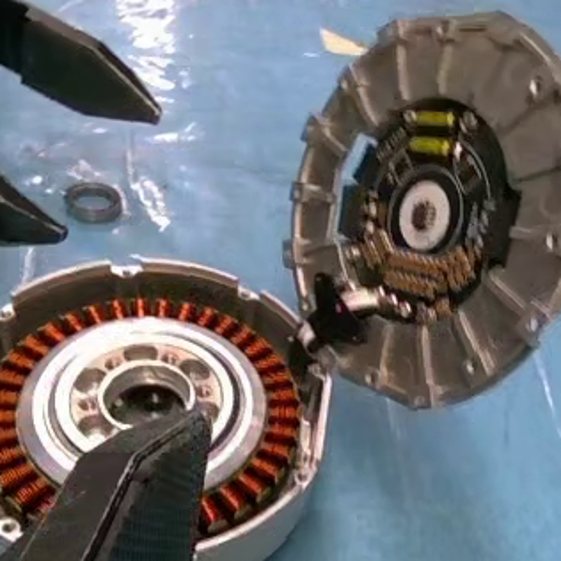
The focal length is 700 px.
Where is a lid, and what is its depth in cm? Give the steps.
Position in the image: (437, 256)
Endpoints: (418, 408), (466, 16)
Span in pixels = √((466 − 418)² + (408 − 16)²) = 395 px
Physical span ≈ 8.8 cm
Distance from the camera = focal length × physical span / span in pixels = 700 × 8.8 / 395 = 15.6 cm
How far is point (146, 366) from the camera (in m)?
0.182
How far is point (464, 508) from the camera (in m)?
0.207
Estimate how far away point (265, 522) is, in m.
0.156
